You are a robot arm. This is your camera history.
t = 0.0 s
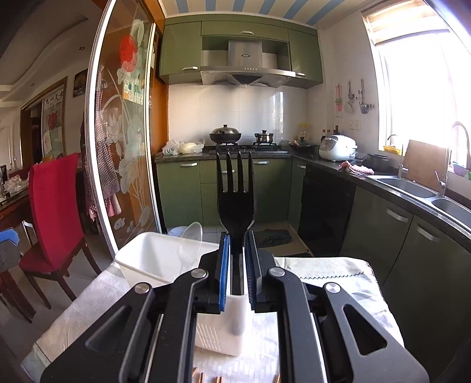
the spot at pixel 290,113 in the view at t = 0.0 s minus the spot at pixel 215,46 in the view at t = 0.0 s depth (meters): 0.5
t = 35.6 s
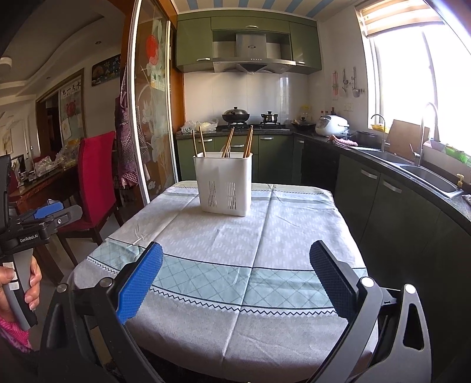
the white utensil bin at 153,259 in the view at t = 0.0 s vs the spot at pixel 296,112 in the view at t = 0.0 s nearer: white utensil bin at 153,259 in the view at t = 0.0 s
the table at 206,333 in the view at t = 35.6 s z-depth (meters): 0.2
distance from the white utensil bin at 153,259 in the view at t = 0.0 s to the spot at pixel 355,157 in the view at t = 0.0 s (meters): 1.6
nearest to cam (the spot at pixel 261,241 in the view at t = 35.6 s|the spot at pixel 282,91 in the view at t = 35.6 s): spot at pixel 261,241 in the view at t = 35.6 s
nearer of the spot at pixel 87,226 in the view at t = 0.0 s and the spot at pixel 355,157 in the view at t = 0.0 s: spot at pixel 355,157 in the view at t = 0.0 s
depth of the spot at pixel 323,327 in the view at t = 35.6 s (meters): 0.2
